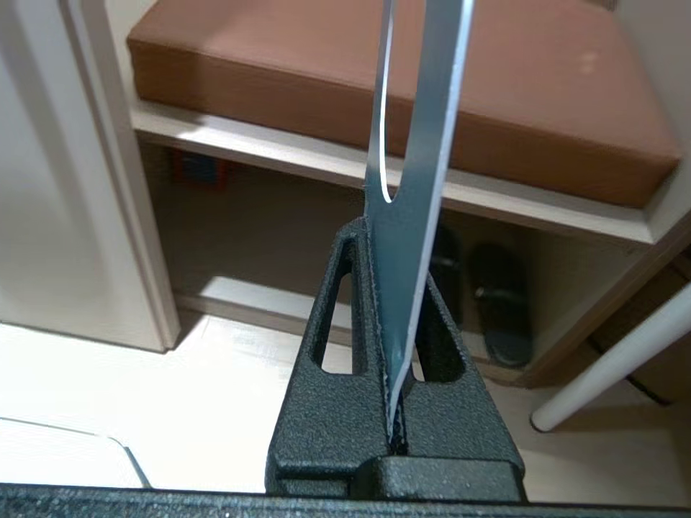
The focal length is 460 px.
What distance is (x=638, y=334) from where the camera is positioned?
0.632 metres

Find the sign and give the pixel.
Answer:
[422,108]

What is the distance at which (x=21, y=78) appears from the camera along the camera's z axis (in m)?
0.430

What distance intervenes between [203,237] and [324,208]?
0.263 meters

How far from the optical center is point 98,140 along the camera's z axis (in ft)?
1.569

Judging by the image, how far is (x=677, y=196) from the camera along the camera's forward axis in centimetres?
56.7

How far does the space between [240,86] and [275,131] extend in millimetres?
71

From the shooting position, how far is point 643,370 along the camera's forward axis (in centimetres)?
93.0

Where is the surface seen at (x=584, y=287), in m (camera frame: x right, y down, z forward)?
(0.364, 0.044, 0.726)

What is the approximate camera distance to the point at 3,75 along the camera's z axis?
42.9 centimetres

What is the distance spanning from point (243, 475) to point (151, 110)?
0.568 meters

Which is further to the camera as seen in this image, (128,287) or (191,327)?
(191,327)

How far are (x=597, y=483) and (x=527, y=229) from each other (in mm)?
486

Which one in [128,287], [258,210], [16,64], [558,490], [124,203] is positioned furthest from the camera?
[258,210]

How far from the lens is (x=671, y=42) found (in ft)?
2.137

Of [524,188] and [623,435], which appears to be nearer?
[524,188]

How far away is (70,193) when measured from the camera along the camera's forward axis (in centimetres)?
54.3

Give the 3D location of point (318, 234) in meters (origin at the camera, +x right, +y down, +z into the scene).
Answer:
(-0.058, -0.050, 0.975)
